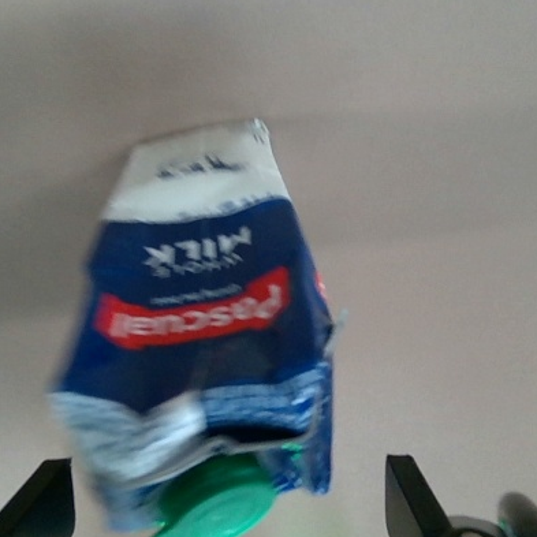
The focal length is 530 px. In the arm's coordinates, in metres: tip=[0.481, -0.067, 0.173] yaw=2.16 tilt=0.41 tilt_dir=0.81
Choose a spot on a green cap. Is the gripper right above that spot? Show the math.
Green cap: at (220, 499)
Going straight down, the gripper lands at: (229, 465)
Gap right in the picture ~ -0.002 m
Gap up in the picture ~ 0.023 m (measured parallel to the ground, though from here the point appears below the landing spot)
Picture right, in the arm's axes = (cos(yaw), sin(yaw)) = (cos(2.16), sin(2.16)) = (-0.556, 0.831)
Picture up, in the arm's axes = (-sin(yaw), cos(yaw)) = (-0.831, -0.556)
Move = gap right * picture right + gap up * picture up = -0.002 * (-0.556, 0.831) + 0.023 * (-0.831, -0.556) = (-0.018, -0.014) m
Target = tip + move = (0.481, -0.067) + (-0.018, -0.014) = (0.463, -0.081) m
Distance to move = sqrt((-0.018)**2 + (-0.014)**2) = 0.023 m
Lined up (within 0.02 m)? 0.023 >= 0.02, so no
